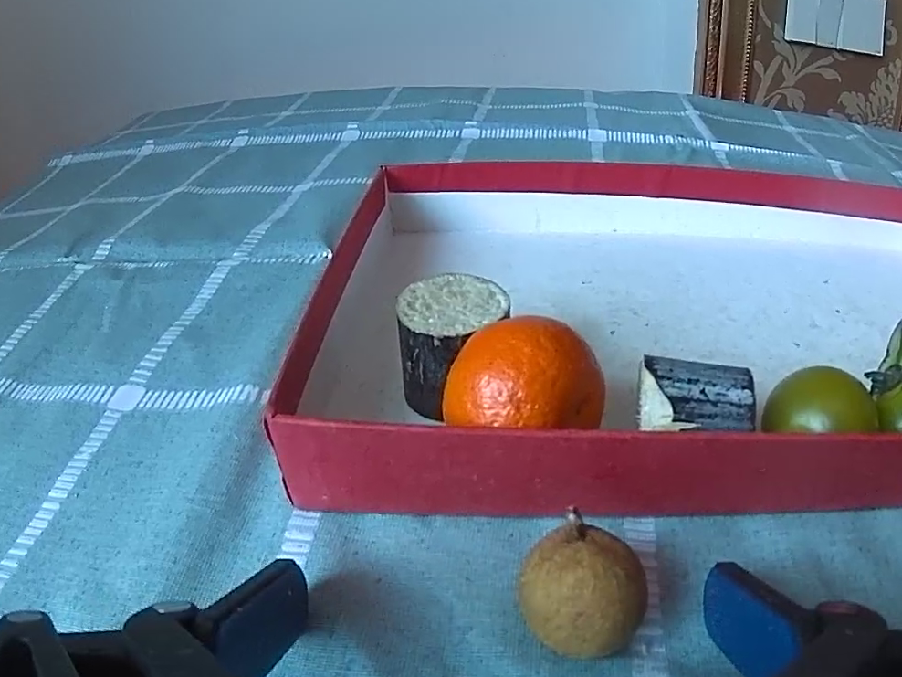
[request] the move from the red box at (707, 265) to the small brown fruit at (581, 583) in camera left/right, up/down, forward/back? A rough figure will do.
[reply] Left: 3 inches / down: 4 inches / back: 6 inches
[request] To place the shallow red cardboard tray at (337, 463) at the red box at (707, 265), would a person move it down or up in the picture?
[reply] Up
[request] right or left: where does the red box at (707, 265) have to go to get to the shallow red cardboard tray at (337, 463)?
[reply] Left
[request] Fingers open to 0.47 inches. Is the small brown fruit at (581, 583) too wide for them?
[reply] Yes
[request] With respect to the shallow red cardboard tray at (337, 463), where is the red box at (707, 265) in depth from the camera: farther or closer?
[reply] Farther
